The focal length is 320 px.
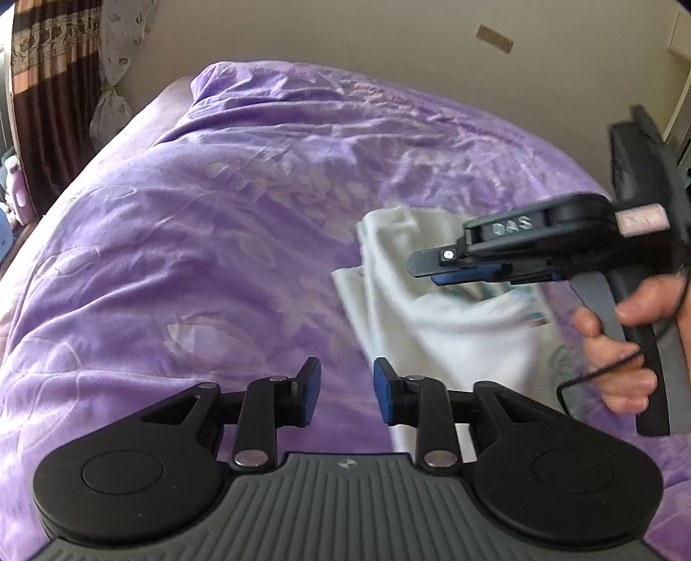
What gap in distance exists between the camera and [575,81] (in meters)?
1.434

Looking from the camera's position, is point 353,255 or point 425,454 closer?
point 425,454

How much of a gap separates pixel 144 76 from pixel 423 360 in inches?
75.41

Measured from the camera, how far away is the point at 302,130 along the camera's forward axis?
0.470 metres

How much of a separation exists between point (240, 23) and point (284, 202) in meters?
1.550

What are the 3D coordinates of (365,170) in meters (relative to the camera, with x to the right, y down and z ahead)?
(0.026, -0.170, 0.442)

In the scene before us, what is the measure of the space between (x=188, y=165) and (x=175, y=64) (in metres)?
1.567

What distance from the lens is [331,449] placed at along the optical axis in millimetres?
203

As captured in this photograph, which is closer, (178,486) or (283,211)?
(178,486)

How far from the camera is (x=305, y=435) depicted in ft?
0.671

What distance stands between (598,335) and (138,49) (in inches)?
77.24

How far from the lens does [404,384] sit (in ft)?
0.349

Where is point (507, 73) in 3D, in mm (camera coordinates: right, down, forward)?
(982, -1319, 1468)

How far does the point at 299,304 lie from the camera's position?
0.283 metres

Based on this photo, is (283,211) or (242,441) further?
(283,211)

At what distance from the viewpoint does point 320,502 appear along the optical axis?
0.049 metres

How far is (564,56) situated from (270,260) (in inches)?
91.94

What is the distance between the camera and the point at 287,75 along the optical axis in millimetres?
578

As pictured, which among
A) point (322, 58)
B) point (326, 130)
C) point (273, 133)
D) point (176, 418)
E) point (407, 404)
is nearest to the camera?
point (176, 418)

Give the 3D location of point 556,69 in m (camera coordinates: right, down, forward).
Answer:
(1.365, -1.432, 1.399)

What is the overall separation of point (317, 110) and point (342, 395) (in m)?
0.500

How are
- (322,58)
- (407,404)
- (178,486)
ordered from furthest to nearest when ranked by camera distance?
(322,58)
(407,404)
(178,486)

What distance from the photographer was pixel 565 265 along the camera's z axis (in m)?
0.181
